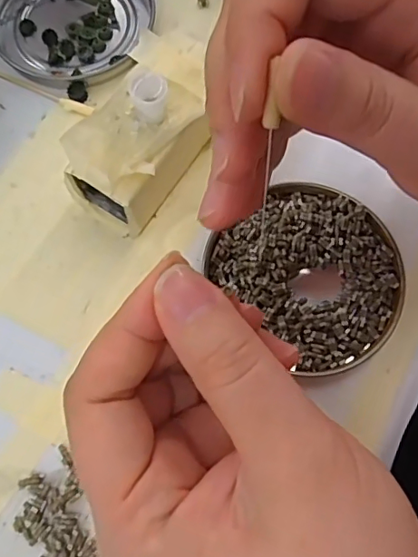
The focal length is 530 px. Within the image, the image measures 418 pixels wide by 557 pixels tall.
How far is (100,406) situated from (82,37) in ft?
0.623

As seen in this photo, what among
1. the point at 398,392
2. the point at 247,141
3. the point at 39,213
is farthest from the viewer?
the point at 39,213

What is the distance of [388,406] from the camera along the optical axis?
20.7 centimetres

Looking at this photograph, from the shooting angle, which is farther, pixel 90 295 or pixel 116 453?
pixel 90 295

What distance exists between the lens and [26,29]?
0.839 feet

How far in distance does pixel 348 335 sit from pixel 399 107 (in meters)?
0.106

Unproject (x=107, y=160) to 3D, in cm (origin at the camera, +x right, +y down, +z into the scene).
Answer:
(-3.8, -4.6, 19.8)

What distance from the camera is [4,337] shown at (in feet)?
0.712

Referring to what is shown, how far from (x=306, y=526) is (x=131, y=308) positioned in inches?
2.64

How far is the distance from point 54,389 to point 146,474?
8.4cm

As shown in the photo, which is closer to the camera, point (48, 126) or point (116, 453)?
point (116, 453)

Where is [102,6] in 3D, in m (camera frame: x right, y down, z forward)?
(-0.053, -0.138, 0.258)

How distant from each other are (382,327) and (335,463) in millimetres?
95

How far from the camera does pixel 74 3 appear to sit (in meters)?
0.261

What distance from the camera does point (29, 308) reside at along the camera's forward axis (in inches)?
8.65

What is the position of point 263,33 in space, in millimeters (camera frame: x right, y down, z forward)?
(12, -55, 113)

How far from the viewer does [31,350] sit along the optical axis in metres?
0.215

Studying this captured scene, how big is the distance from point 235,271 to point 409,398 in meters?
0.084

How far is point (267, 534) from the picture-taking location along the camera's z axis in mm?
129

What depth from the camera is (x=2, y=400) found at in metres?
0.210

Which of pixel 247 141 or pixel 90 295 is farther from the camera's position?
pixel 90 295

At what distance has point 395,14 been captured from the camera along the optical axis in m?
0.123

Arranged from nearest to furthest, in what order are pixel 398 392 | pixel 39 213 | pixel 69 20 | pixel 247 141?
1. pixel 247 141
2. pixel 398 392
3. pixel 39 213
4. pixel 69 20
